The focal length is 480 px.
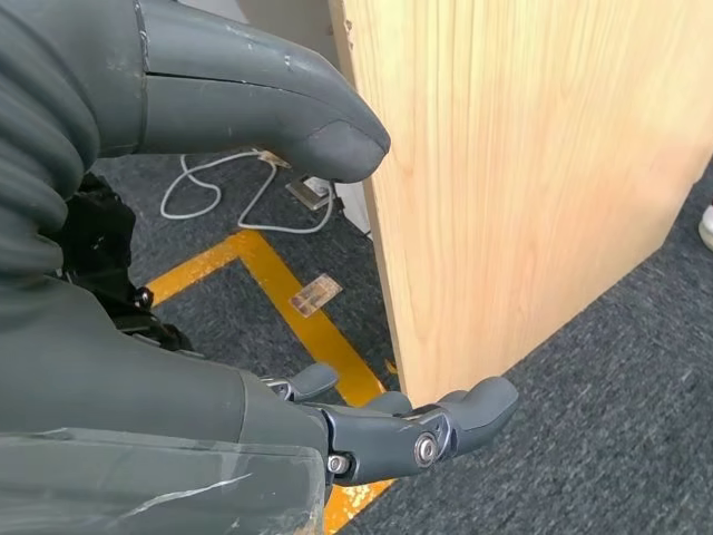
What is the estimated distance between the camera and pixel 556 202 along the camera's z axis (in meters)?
0.484

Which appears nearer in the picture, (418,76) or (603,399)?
(418,76)

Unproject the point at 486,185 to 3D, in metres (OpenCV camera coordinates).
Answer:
(0.107, -0.068, 0.390)

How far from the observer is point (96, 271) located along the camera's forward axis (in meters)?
0.480

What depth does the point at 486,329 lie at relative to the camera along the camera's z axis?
579 millimetres

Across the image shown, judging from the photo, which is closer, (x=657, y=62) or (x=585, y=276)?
(x=657, y=62)

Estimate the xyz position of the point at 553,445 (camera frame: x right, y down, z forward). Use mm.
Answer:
(279, 252, 657)

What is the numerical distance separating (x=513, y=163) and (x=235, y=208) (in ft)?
2.467

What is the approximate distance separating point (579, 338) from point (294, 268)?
1.701 ft

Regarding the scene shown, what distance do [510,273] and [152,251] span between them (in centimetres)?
74.6

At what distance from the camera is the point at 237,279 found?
3.008 ft

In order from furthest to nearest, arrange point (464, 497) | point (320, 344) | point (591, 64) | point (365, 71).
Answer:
point (320, 344) → point (464, 497) → point (591, 64) → point (365, 71)

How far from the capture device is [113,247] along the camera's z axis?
0.478 metres

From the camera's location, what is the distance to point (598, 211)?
22.33 inches

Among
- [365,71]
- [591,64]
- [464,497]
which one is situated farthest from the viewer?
[464,497]

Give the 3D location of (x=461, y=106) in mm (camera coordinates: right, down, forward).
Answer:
(71, -108, 317)

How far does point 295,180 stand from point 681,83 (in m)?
0.757

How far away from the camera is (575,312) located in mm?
764

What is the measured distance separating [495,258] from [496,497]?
13.96 inches

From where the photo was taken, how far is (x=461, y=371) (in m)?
0.620

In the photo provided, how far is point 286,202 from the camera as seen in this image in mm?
1030

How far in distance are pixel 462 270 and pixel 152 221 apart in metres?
0.804

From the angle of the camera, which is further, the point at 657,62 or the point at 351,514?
the point at 351,514
